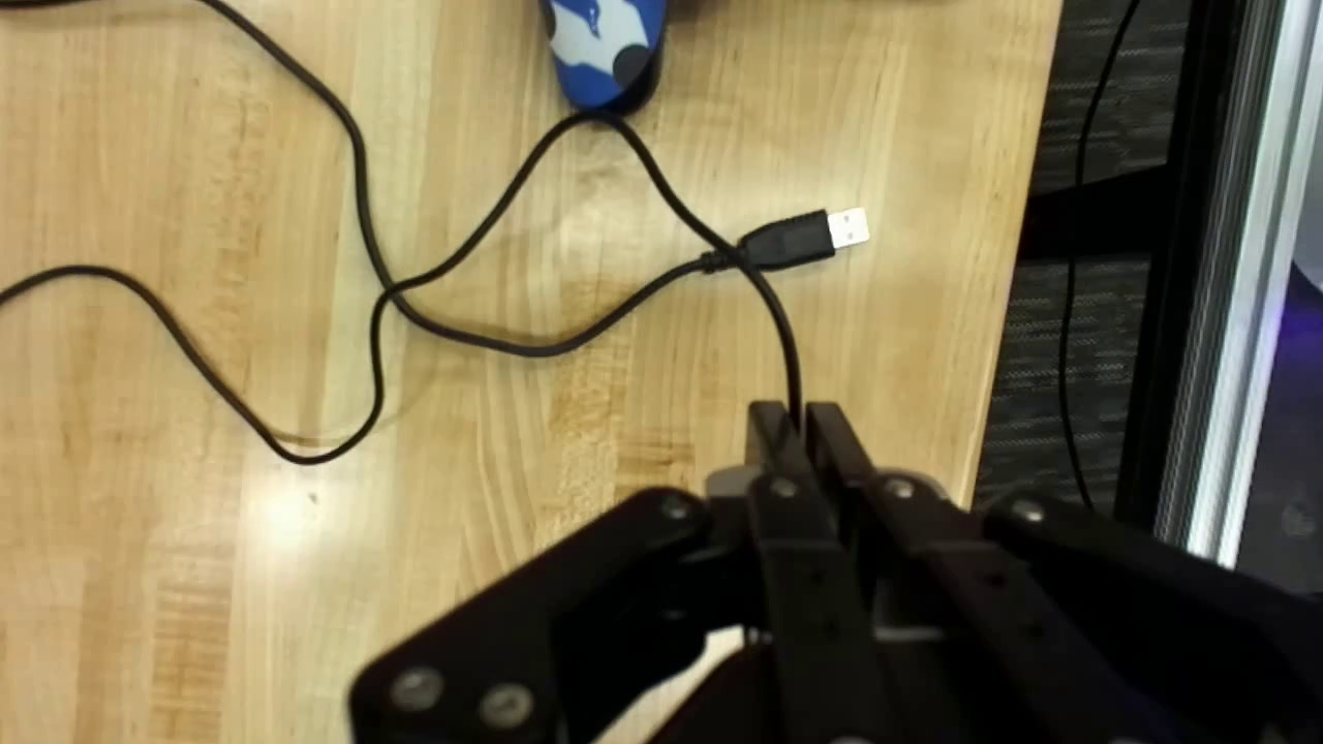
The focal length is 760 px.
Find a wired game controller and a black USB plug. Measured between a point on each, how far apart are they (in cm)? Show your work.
Wired game controller: pixel (604, 32), depth ≈ 22.4 cm
Black USB plug: pixel (797, 241), depth ≈ 26.2 cm
Difference across the image ≈ 8.5 cm
Depth difference = 26.2 − 22.4 = 3.8 cm
Distance = √(difference across the image² + depth difference²) = √(8.5² + 3.8²) = 9.3 cm
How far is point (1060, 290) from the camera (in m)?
1.25
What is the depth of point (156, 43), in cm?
25.8
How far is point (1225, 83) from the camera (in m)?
0.37
